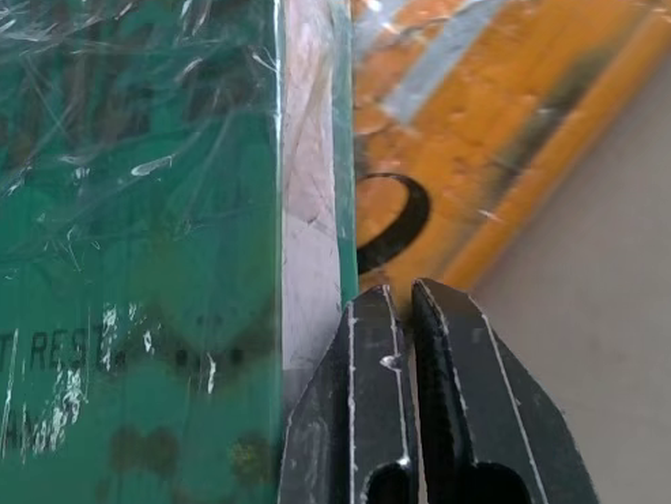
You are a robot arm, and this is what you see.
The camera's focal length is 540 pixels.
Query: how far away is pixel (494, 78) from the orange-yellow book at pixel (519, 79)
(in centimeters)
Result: 0.5 centimeters
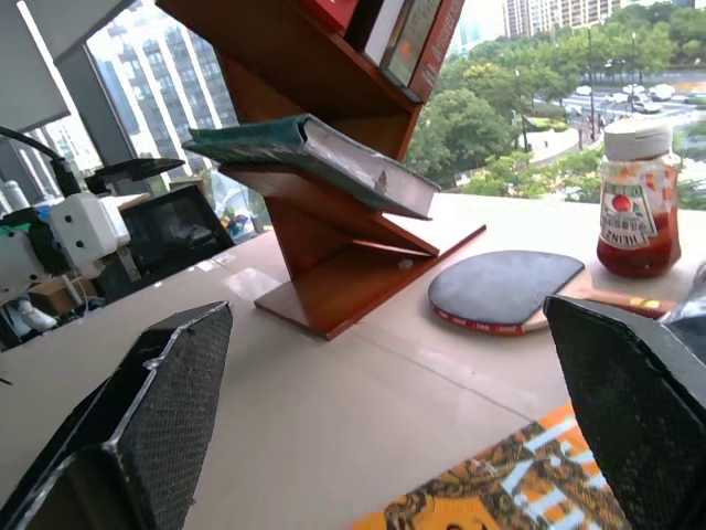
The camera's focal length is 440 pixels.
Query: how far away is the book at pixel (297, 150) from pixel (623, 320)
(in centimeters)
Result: 25.1 centimeters
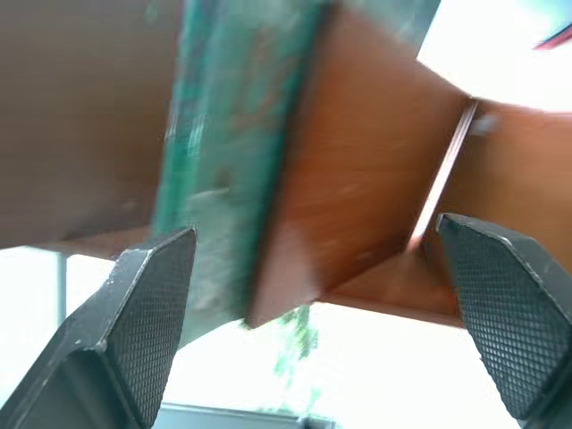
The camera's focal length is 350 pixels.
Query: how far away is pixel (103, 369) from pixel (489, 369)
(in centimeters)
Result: 8.5 centimeters
